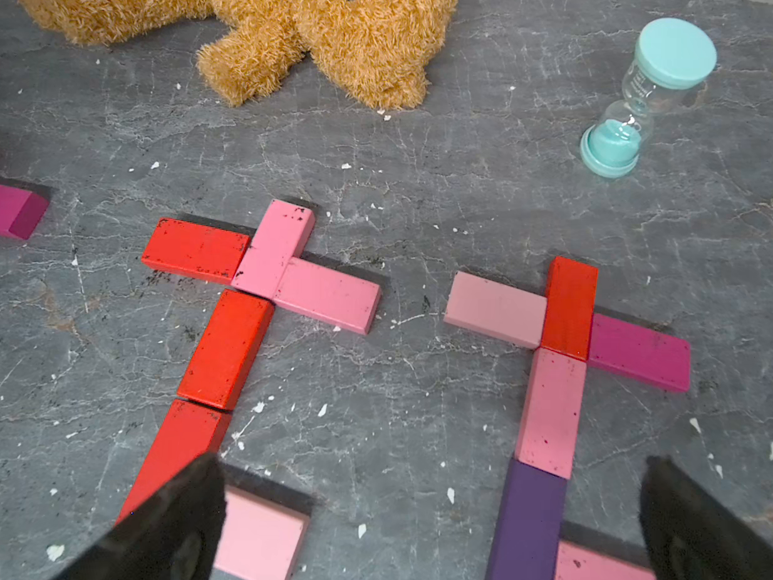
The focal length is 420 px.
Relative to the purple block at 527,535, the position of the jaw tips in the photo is higher.
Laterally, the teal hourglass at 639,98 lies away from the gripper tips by 12cm right.
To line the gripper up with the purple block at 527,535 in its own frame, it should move 4cm right and 14cm down.
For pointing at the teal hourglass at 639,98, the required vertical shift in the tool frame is up.
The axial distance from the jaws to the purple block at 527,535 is 7cm.
